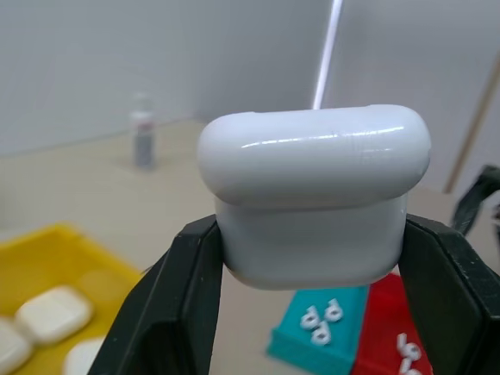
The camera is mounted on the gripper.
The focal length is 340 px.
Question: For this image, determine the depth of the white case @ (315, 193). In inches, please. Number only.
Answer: 3.0

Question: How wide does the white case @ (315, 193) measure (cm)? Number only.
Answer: 4.6

